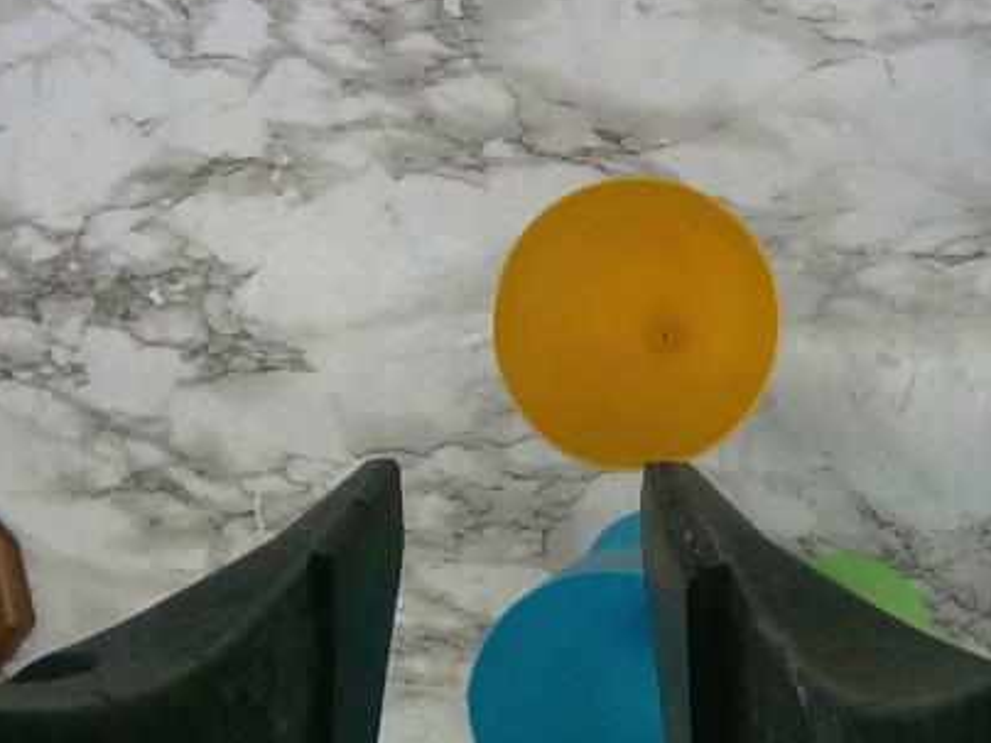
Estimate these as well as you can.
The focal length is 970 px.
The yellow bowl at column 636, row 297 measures 8.0 centimetres across.
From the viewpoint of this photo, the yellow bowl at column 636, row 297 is 27.7 centimetres away.
